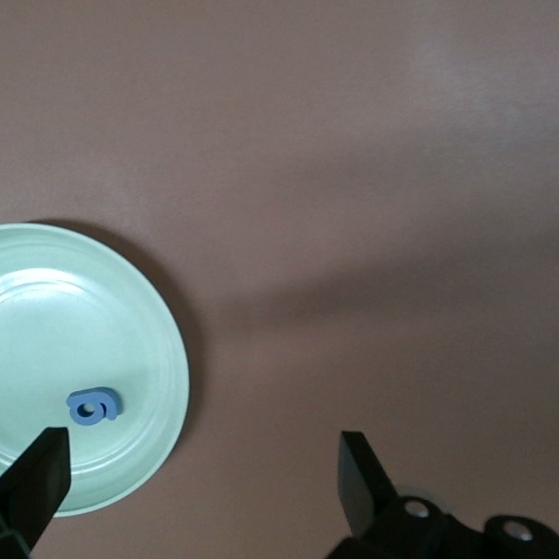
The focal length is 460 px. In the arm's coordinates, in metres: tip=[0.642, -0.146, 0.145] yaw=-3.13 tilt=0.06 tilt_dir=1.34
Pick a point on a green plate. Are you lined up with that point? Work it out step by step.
Green plate: pixel (19, 317)
Spot straight below the gripper: (222, 339)
Error right in the picture ≈ -0.137 m
Error up in the picture ≈ 0.020 m
Picture right, in the arm's axes = (cos(yaw), sin(yaw)) = (cos(-3.13), sin(-3.13)) = (-1.000, -0.012)
Picture up, in the arm's axes = (-sin(yaw), cos(yaw)) = (0.012, -1.000)
Move = error right * picture right + error up * picture up = -0.137 * (-1.000, -0.012) + 0.020 * (0.012, -1.000) = (0.137, -0.018) m
New position = tip + move = (0.642, -0.146) + (0.137, -0.018) = (0.779, -0.164) m
Distance to move = sqrt(0.137^2 + (-0.018)^2) = 0.138 m
Lined up (within 0.02 m)? 0.138 >= 0.02, so no
